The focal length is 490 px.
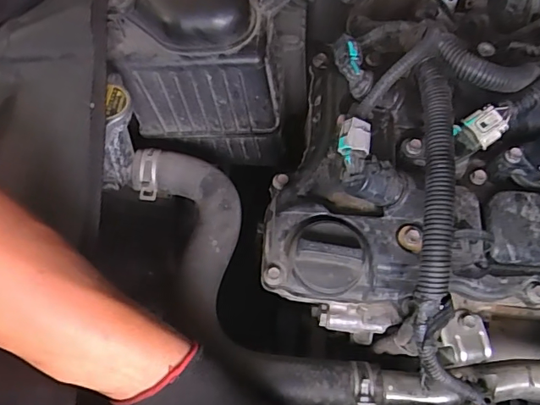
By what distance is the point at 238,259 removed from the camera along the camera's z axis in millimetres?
667

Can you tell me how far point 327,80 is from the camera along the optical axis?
43.8cm

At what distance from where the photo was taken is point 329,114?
0.427m

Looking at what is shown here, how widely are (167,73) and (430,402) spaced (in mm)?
352

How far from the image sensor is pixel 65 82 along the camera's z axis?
0.400 metres

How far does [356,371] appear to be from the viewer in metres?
0.389

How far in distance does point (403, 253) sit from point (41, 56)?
33.3 cm

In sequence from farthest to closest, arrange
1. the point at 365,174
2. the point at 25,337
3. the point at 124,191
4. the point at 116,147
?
the point at 124,191 > the point at 116,147 > the point at 365,174 > the point at 25,337

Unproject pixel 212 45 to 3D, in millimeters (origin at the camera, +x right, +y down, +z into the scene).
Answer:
(-48, -133, 416)

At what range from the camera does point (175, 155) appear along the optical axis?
46.2cm

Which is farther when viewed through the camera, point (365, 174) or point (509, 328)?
point (509, 328)

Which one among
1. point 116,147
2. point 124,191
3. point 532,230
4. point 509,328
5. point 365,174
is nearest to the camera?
point 365,174

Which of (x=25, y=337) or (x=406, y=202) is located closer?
(x=25, y=337)

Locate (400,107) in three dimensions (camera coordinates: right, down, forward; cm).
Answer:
(10.6, -7.7, 39.7)

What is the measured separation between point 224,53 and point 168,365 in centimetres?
25.7

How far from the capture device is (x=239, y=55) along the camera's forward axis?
41.9 cm

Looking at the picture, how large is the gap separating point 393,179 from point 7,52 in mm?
333

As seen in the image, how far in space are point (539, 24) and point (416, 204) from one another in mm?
286

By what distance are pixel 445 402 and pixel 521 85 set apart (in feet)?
0.846

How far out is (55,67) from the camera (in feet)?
1.339

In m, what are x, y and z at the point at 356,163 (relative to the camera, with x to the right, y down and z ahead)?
(0.062, -0.028, 0.353)

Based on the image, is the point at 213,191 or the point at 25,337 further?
the point at 213,191

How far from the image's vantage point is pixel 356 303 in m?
0.393
